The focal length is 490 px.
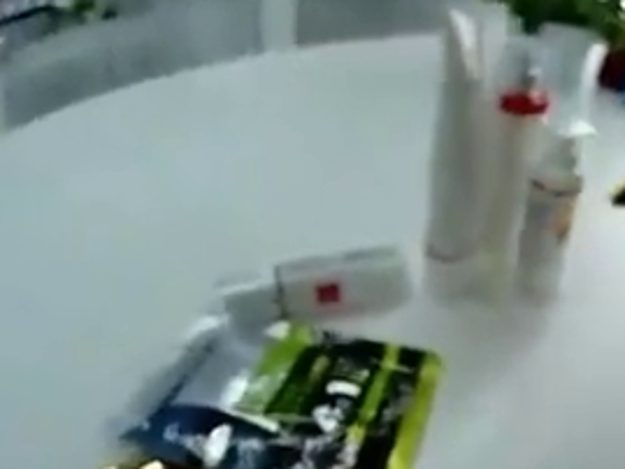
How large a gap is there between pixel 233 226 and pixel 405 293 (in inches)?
6.78

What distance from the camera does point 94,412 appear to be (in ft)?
0.851

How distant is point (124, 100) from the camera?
35.29 inches

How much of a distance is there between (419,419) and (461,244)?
11.5cm

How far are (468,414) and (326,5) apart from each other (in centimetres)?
347.0

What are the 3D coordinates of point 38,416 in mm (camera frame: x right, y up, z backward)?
(-179, -99, -259)

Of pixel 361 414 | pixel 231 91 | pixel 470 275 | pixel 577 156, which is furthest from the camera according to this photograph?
pixel 231 91

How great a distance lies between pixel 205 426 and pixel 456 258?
181 millimetres

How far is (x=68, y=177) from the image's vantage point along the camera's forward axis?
22.93 inches

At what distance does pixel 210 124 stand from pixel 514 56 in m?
0.490

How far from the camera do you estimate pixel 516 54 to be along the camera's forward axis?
27.5cm

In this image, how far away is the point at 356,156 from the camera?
0.543 m

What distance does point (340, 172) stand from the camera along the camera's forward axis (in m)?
0.504

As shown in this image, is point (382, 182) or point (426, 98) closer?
point (382, 182)

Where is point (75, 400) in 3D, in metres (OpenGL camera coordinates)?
(-0.152, -0.091, -0.268)

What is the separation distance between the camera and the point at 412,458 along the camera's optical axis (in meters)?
0.215

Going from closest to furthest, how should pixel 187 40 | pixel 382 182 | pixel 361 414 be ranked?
pixel 361 414 → pixel 382 182 → pixel 187 40

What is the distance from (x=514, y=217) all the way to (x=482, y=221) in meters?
0.022

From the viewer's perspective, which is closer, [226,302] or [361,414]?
[361,414]

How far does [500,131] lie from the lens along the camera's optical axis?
29.0cm

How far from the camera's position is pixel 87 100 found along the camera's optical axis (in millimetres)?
961

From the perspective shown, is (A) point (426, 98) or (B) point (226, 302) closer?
(B) point (226, 302)

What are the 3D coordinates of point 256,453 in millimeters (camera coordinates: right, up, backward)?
(-31, -103, -223)
